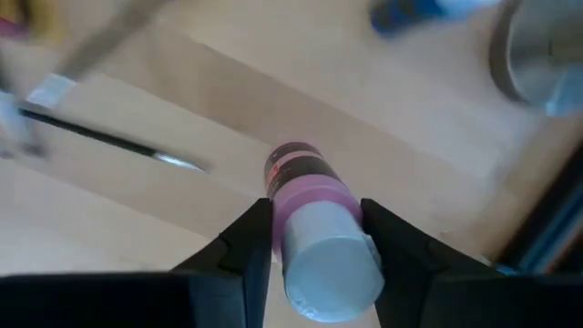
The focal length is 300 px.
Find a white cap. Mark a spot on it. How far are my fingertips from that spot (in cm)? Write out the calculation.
Where the fingertips would meet: pixel (318, 212), depth ≈ 10.9 cm
White cap: pixel (332, 276), depth ≈ 7.5 cm
Forward = object depth - fingertip depth = 7.5 - 10.9 = -3.4 cm
Right of the fingertips ≈ 0.0 cm
Down from the fingertips ≈ 1.0 cm
Total distance = √(forward² + right² + down²) = √((-3.4)² + 0.0² + 1.0²) = 3.5 cm
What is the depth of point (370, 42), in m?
0.212
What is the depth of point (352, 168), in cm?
23.5
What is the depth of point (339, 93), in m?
0.220
